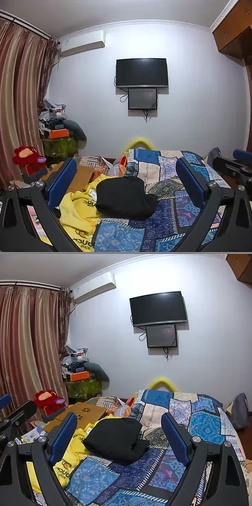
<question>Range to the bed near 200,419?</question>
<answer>0.589 metres</answer>
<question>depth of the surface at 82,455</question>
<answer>0.459 metres</answer>
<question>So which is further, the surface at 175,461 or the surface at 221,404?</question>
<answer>The surface at 221,404</answer>
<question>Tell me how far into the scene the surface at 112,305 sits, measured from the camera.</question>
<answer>1.615 metres</answer>
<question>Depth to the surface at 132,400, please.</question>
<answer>0.897 metres</answer>
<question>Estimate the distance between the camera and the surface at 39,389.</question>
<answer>1.449 metres</answer>
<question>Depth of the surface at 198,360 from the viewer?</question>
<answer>1.322 metres</answer>
